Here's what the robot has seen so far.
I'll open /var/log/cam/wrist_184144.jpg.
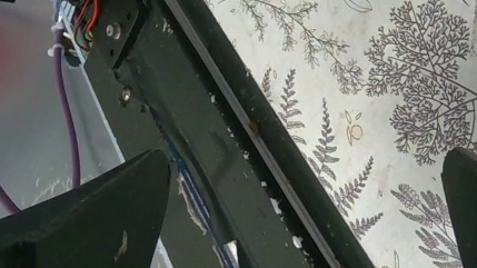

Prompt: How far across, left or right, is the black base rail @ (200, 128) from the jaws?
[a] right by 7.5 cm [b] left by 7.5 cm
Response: [b] left by 7.5 cm

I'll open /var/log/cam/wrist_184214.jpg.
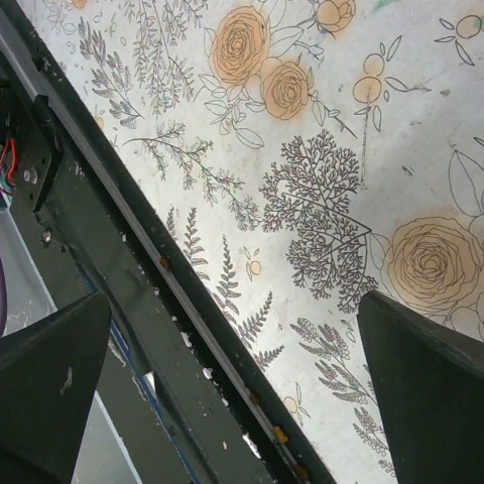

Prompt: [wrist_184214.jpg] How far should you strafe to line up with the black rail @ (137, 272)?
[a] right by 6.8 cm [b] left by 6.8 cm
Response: [b] left by 6.8 cm

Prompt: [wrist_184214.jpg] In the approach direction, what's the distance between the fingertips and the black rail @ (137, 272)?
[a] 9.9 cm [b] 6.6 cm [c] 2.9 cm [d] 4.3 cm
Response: [a] 9.9 cm

